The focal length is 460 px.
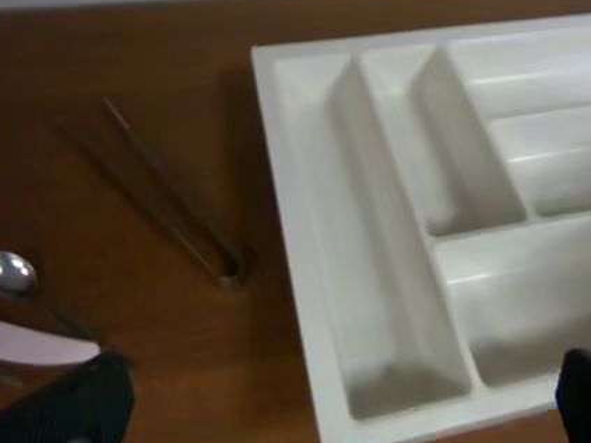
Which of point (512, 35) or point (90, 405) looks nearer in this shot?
point (90, 405)

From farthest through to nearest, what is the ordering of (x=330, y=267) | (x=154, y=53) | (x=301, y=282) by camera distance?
(x=154, y=53) → (x=330, y=267) → (x=301, y=282)

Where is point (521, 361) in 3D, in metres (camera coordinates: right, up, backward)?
(0.157, -0.097, -0.299)

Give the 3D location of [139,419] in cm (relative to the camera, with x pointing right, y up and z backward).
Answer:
(-9.7, -12.4, -29.7)

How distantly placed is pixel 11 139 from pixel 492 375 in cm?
44.1

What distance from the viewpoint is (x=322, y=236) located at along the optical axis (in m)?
0.359

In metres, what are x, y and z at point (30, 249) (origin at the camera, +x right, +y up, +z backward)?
(-0.199, -0.021, -0.365)

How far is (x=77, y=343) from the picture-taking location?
32.1cm

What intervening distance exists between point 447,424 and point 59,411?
0.706 ft

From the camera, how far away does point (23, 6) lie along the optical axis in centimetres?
52.1

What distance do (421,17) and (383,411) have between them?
428 mm

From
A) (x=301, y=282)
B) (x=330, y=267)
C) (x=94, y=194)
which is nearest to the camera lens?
(x=301, y=282)

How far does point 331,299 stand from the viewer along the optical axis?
1.090 ft

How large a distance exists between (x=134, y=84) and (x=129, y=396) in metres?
0.414

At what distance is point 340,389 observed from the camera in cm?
25.2

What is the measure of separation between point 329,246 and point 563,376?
26.8 centimetres

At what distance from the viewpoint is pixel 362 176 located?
386 millimetres

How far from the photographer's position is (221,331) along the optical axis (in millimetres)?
324

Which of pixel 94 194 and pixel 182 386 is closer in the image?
pixel 182 386

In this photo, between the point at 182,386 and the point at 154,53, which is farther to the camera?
the point at 154,53

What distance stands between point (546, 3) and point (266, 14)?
341mm

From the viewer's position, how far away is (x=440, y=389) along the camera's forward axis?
0.920ft

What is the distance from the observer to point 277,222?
368mm
